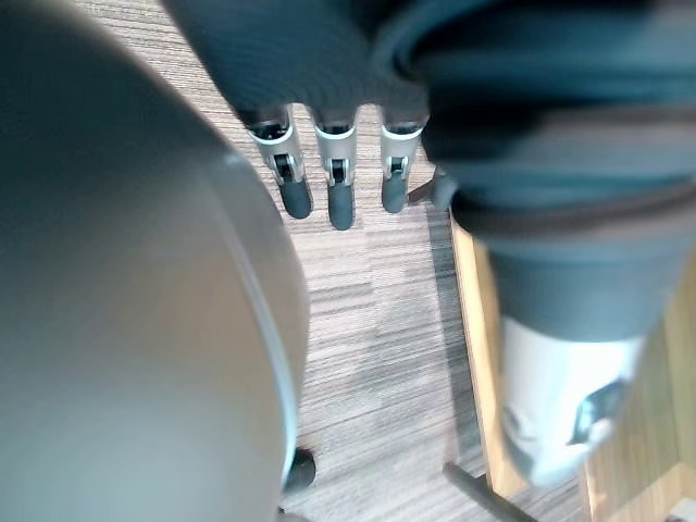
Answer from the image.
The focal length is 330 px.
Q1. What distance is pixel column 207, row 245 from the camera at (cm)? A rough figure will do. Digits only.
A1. 7

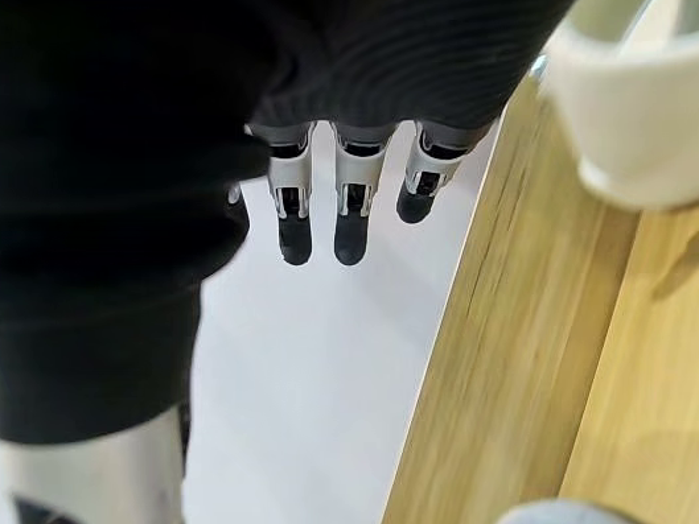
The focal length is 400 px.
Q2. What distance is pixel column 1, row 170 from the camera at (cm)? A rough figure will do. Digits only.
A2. 4

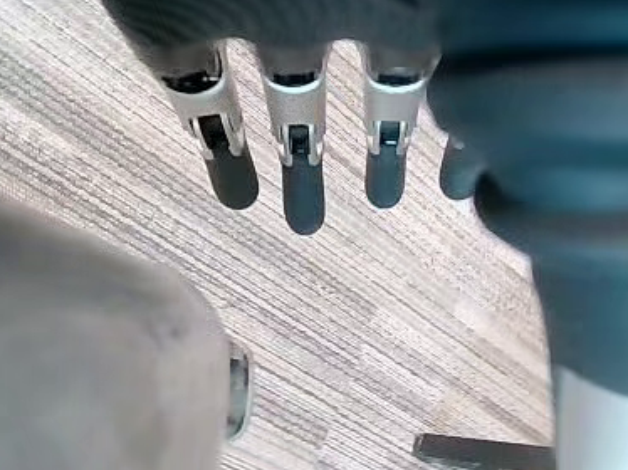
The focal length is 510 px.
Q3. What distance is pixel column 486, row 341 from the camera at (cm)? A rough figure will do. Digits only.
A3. 57

